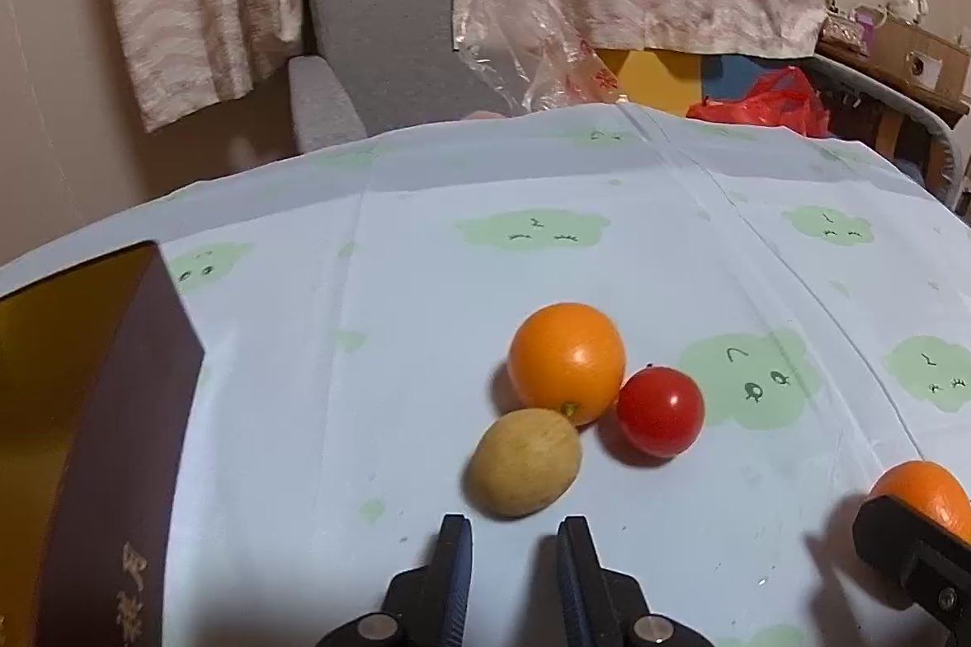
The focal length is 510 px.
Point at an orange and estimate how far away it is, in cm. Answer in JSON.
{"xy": [567, 353], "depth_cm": 13.9}
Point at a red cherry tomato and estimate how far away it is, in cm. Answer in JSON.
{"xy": [659, 405], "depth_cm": 13.5}
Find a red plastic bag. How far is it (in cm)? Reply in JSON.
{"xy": [783, 100], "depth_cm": 62.1}
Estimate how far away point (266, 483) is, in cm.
14.3
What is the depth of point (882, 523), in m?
0.102
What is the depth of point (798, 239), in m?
0.234
